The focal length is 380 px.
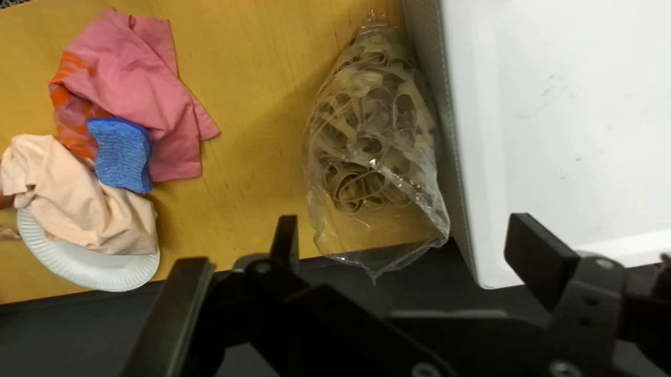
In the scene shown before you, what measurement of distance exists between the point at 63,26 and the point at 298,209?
381 mm

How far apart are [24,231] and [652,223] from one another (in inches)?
34.47

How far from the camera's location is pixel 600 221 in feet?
1.327

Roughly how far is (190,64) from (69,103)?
0.142 metres

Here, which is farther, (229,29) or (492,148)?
(229,29)

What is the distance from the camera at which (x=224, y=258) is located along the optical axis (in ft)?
2.170

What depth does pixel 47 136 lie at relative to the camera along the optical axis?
0.519m

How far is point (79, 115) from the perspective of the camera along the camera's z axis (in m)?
0.452

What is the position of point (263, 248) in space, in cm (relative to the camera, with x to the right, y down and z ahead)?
(-12.1, 10.1, 64.7)

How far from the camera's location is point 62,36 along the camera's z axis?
1.558ft

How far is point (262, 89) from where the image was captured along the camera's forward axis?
0.503 metres

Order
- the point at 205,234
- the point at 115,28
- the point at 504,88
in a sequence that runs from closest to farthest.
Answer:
1. the point at 504,88
2. the point at 115,28
3. the point at 205,234

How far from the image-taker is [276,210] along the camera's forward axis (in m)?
0.604

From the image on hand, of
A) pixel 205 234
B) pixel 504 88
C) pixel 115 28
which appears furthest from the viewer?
pixel 205 234

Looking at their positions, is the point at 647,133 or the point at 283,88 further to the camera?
the point at 283,88

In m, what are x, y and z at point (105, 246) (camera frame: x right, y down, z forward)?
(-0.331, 0.083, 0.553)

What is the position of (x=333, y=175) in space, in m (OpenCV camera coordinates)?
(-0.002, -0.013, 0.362)

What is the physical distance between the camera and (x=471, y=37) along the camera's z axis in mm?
305

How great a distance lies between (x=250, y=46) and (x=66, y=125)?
24.6cm

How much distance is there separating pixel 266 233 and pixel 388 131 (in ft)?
1.166

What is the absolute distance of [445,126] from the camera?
0.375 meters

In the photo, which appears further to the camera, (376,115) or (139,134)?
(139,134)

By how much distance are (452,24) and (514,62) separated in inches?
2.55
